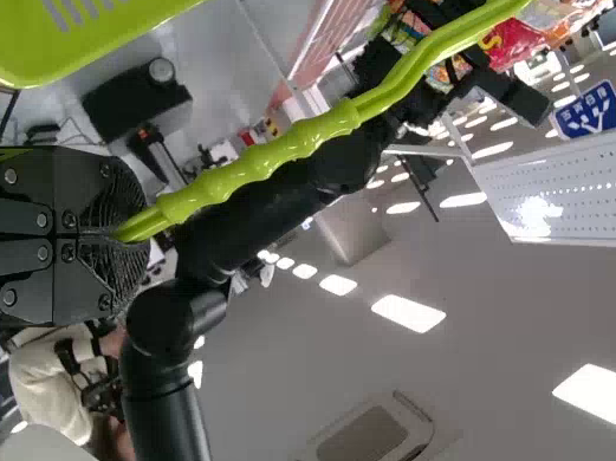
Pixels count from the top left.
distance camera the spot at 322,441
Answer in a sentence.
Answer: The spot at 322,441 lies at roughly 2.98 m from the camera.
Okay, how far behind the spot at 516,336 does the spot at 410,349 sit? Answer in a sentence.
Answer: The spot at 410,349 sits deeper in the scene than the spot at 516,336, by 0.53 m.
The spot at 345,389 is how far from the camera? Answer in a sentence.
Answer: In camera coordinates, the spot at 345,389 has a depth of 3.42 m.
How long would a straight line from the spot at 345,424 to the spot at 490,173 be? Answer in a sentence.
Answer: The actual distance between the spot at 345,424 and the spot at 490,173 is close to 2.50 m.
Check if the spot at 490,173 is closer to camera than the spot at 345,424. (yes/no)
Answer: Yes.
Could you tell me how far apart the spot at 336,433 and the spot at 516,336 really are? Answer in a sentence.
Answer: Measured point to point, the spot at 336,433 and the spot at 516,336 are 1.29 m apart.
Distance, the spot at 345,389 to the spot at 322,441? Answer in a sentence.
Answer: From the spot at 345,389 to the spot at 322,441 it is 0.51 m.
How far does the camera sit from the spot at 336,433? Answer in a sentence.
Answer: The camera sees the spot at 336,433 at a depth of 2.98 m.
